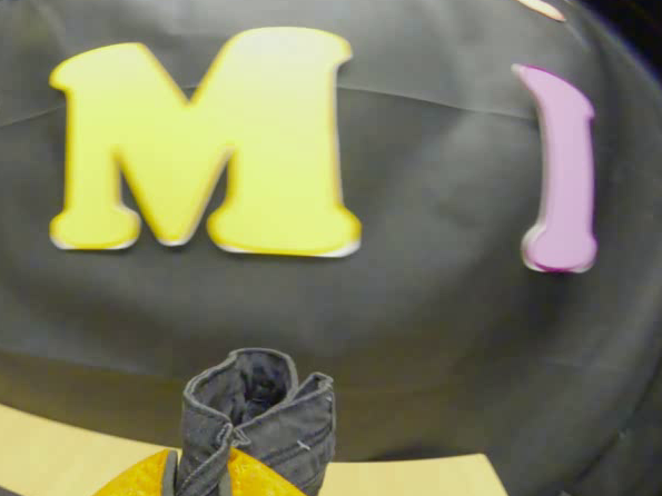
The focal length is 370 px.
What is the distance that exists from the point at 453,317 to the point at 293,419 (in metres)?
0.329

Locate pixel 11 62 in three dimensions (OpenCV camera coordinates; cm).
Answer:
(-43.6, -37.9, 32.7)

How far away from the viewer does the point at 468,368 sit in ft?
1.511

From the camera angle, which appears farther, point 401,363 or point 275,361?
point 401,363

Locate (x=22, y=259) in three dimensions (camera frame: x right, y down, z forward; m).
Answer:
(-0.402, 0.002, 0.347)

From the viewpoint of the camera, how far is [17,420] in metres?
0.361

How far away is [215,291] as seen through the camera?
1.254 ft

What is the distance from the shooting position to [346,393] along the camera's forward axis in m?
0.433

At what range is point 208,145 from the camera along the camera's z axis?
369 millimetres

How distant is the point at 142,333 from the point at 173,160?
9.45 inches

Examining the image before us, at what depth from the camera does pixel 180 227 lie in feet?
1.221

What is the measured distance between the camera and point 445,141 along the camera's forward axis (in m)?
0.410

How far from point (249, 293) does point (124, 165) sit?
227 millimetres

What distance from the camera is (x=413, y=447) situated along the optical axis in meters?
0.484

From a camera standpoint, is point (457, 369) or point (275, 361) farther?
point (457, 369)

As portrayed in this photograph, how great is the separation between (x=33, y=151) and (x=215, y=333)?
37.3 centimetres

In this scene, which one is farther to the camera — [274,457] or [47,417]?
[47,417]
